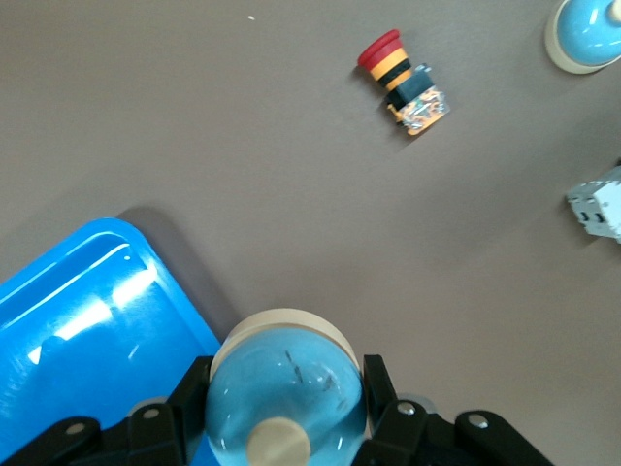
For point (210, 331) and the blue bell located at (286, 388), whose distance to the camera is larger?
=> Point (210, 331)
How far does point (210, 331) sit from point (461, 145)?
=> 26.4 centimeters
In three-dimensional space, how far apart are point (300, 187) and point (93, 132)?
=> 18.9 centimeters
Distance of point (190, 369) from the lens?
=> 14.2 centimeters
